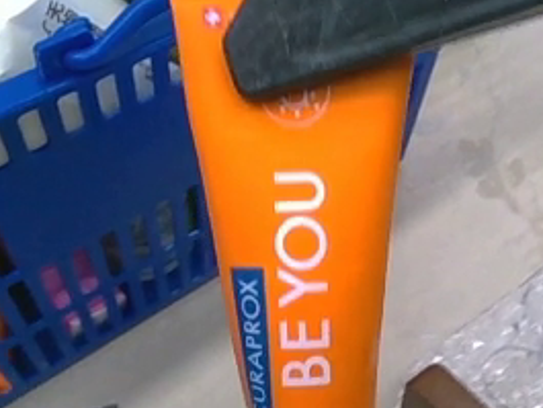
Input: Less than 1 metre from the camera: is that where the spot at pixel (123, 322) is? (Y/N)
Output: Y.
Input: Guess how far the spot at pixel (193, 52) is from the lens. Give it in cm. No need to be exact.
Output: It's about 16 centimetres away.
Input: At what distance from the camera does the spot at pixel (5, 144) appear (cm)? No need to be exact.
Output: Roughly 31 centimetres from the viewpoint.
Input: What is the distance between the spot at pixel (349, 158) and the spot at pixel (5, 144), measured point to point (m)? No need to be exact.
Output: Approximately 0.20 metres.
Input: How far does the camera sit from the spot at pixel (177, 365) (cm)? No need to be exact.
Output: Looks like 44 centimetres.
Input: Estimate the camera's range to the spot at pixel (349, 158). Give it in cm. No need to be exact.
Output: It's about 15 centimetres away.
